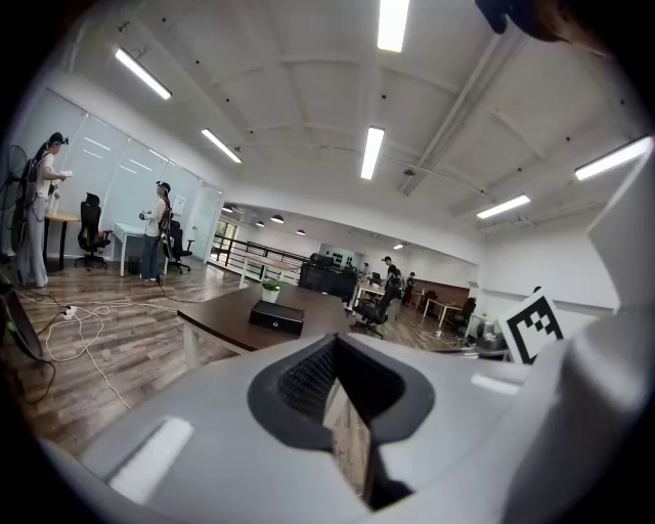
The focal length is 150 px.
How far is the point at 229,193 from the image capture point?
12.746ft

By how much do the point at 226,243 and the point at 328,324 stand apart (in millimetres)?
4924

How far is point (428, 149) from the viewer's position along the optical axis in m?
2.03

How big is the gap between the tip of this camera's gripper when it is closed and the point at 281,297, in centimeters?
110.5

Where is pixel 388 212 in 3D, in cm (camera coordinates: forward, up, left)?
(364.2, 119.1, -143.8)

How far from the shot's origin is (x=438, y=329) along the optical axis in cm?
374.4

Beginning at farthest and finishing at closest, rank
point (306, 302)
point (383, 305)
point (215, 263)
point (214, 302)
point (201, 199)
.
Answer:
point (215, 263) → point (201, 199) → point (383, 305) → point (306, 302) → point (214, 302)

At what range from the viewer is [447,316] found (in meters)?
4.17

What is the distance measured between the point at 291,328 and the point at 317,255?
1.53 m

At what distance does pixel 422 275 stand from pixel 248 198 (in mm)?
5840

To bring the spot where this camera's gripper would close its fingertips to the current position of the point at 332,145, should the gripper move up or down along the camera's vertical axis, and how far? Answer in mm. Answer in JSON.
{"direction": "up", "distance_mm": 2532}

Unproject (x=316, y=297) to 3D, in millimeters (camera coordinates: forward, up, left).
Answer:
(1407, -349, 131)

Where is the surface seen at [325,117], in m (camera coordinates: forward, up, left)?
(2.224, 2.615, 0.090)

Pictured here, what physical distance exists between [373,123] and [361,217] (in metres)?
2.06

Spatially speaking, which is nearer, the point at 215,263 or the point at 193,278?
the point at 193,278

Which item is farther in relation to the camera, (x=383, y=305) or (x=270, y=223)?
(x=270, y=223)

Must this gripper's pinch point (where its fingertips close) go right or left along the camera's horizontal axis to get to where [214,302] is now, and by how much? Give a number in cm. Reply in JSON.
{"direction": "left", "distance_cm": 60.9}

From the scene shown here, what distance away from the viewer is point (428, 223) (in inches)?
141.70

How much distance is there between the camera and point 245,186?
12.653 feet

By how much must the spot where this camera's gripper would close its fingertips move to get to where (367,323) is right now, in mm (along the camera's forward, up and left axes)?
(2589, -1138, -679)

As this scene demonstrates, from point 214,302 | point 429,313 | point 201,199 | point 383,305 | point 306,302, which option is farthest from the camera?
point 429,313

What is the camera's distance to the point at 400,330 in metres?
3.17

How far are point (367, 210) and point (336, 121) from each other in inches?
82.25

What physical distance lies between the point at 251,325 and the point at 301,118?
342.5 centimetres

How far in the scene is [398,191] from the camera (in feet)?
11.82

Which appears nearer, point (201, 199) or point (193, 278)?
point (193, 278)

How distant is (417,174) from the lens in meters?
2.73
